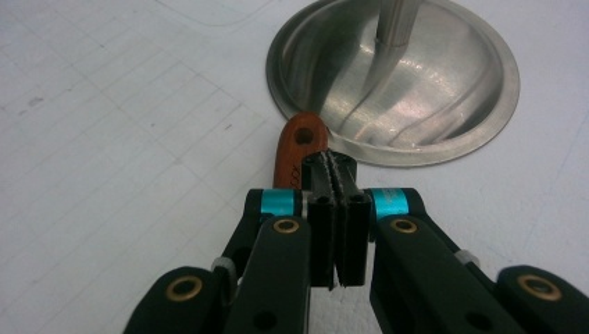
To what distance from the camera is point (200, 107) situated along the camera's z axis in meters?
0.177

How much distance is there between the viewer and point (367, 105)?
16.6 cm

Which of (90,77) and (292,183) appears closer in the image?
(292,183)

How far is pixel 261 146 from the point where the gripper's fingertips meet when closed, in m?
0.058

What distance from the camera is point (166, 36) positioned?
0.692 ft

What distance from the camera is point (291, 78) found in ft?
0.592

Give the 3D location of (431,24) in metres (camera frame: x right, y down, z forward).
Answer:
(0.089, -0.092, 0.195)

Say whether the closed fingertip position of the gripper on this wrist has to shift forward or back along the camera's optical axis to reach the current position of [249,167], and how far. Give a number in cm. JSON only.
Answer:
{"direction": "forward", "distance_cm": 4.3}

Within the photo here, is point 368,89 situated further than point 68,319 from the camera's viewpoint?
Yes

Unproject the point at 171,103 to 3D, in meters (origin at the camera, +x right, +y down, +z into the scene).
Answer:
(-0.073, -0.037, 0.180)

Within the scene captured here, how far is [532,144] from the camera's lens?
15.3 cm

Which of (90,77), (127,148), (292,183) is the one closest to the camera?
(292,183)

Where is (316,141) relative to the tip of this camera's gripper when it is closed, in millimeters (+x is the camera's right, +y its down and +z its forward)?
(1, -18, 30)

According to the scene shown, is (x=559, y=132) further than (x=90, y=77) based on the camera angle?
No

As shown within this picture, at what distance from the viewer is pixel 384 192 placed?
0.079m

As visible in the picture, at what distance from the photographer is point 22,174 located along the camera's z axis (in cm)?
16.1

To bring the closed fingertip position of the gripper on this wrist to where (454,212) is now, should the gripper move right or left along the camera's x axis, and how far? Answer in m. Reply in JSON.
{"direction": "right", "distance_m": 0.065}

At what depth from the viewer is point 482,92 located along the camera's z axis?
6.47 inches

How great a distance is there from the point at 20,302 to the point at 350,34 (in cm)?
22.1

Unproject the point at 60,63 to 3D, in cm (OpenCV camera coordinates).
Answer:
(-15.9, -7.0, 20.4)

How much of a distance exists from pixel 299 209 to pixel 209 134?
106 millimetres

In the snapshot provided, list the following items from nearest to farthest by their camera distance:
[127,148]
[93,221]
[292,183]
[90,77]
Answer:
[292,183] → [93,221] → [127,148] → [90,77]

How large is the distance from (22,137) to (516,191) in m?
0.266

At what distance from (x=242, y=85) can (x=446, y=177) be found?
12.4 centimetres

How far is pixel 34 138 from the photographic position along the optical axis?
173mm

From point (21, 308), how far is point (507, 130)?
0.243 meters

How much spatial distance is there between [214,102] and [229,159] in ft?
0.137
